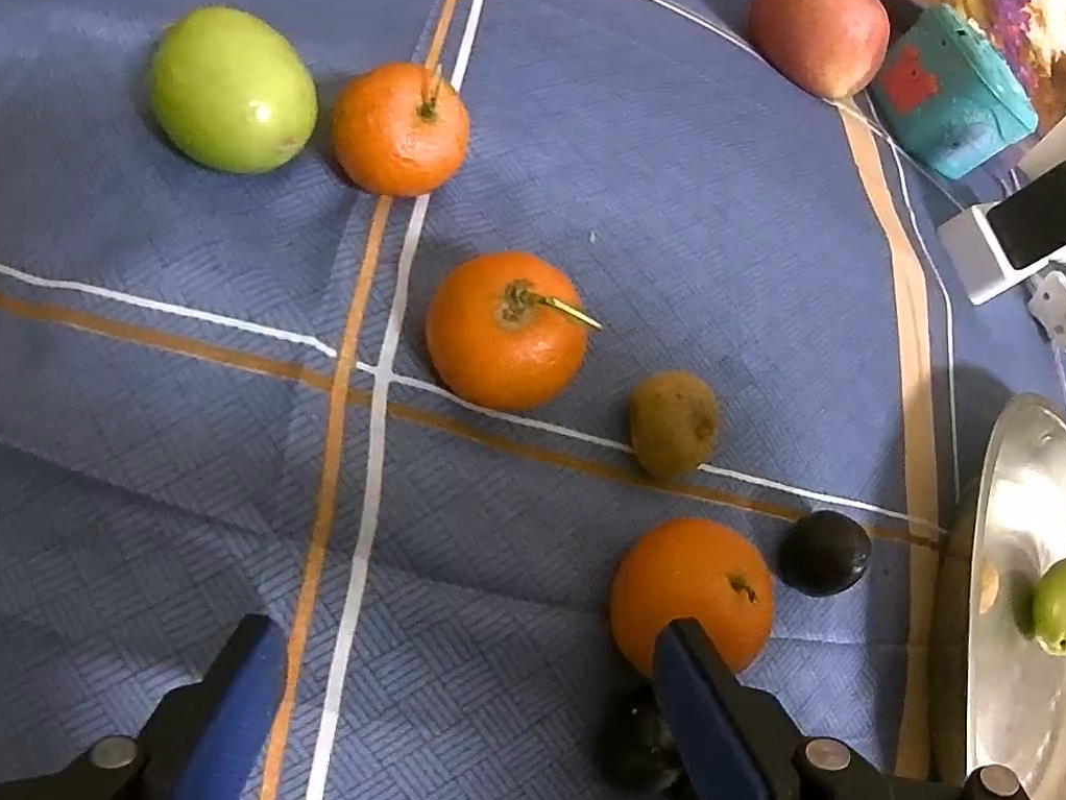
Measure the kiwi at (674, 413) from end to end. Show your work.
True span ≈ 2.6 cm
Edge pixels: (674, 371), (674, 477)
Span in pixels = 477 - 371 = 106 px
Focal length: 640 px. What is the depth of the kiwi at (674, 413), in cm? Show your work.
Distance from the camera = focal length × true span / span in pixels = 640 × 2.6 / 106 = 15.7 cm
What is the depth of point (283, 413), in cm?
13.9
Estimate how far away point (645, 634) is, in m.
0.132
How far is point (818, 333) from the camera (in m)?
0.200
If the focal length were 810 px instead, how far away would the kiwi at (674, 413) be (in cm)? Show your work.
Distance from the camera = focal length × true span / span in pixels = 810 × 2.6 / 106 = 19.9 cm
